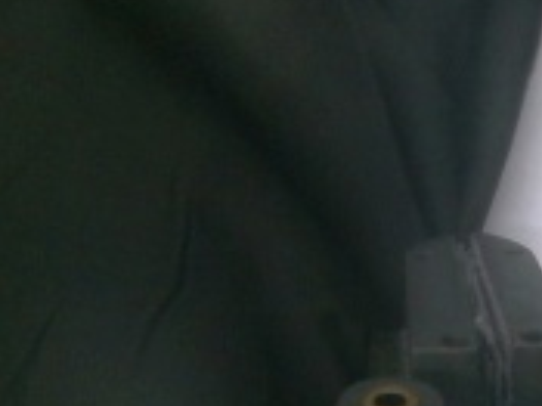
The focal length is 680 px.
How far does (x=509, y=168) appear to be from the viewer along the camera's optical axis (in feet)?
0.431

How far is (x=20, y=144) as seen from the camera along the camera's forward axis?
163 mm

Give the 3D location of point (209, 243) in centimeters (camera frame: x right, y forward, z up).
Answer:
(-1.2, 13.8, -0.8)

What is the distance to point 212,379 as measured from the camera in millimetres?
124

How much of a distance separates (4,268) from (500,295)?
103mm

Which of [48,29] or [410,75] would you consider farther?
[48,29]

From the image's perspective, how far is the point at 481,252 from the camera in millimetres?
98

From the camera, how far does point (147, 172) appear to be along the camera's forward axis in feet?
0.499

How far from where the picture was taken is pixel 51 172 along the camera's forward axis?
0.515ft

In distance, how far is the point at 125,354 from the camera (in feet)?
0.422

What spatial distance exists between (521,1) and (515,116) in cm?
3.1

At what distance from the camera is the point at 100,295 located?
0.451 ft

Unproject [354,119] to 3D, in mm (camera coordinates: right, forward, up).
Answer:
(17, 138, 17)

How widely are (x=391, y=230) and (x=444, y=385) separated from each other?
0.175 ft

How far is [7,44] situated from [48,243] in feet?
0.191

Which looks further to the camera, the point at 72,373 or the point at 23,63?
the point at 23,63

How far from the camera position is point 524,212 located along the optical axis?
0.122 metres

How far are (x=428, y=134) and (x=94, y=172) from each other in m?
0.072

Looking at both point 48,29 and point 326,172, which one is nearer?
point 326,172

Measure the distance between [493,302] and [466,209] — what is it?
0.137ft

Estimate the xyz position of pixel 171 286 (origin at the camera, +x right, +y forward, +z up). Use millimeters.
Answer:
(-18, 135, -16)
